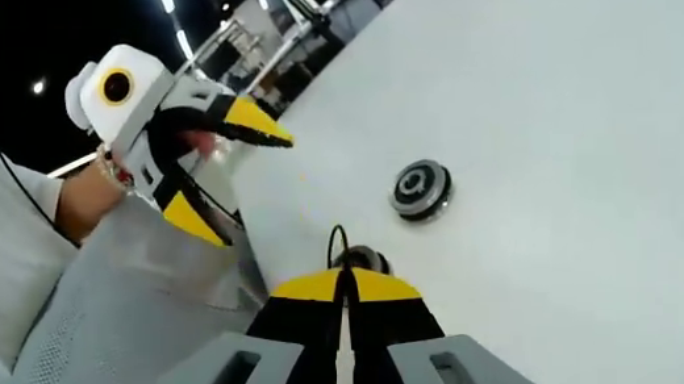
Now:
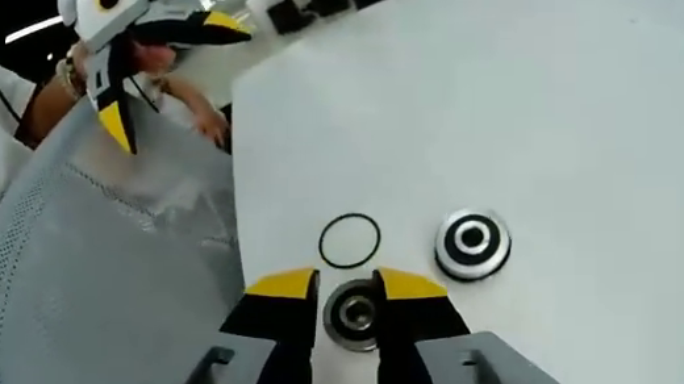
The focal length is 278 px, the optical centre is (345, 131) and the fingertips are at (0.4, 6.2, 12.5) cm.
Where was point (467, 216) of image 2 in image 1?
[407, 170]
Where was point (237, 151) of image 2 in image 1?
[248, 222]
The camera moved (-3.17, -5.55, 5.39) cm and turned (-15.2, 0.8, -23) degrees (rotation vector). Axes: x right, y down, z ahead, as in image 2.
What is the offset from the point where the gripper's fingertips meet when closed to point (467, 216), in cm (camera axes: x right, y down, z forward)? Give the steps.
Match in image 1: (407, 170)
Lens distortion: too large to triangulate
Depth by eye ≈ 14.0 cm
Right of the camera ≈ 6.8 cm
Down from the camera ≈ 4.8 cm
Offset = (right, down, depth) − fingertips = (6.8, 4.8, 14.0) − (0.4, 6.2, 12.5) = (6.4, -1.4, 1.5) cm
Between the fingers? no
